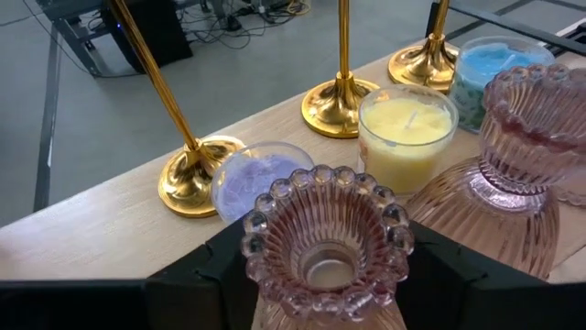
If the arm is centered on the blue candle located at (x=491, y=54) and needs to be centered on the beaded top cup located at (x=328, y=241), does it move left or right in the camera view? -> left
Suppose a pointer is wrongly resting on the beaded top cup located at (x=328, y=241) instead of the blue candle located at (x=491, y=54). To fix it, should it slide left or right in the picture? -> right
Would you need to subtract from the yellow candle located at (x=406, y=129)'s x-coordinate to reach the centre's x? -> yes
